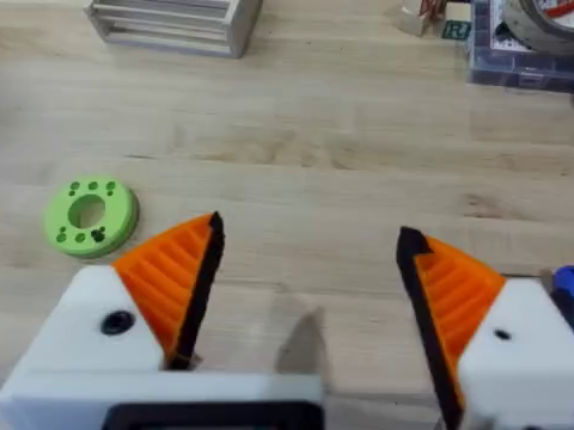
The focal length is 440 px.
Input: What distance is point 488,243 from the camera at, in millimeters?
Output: roughly 420mm
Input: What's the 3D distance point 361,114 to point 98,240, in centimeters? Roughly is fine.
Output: roughly 31cm
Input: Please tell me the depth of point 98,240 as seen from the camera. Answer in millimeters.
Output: roughly 436mm
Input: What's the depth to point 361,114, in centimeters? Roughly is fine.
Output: roughly 49cm
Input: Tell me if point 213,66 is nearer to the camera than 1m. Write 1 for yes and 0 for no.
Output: 1
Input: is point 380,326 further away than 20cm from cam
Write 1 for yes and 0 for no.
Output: 1
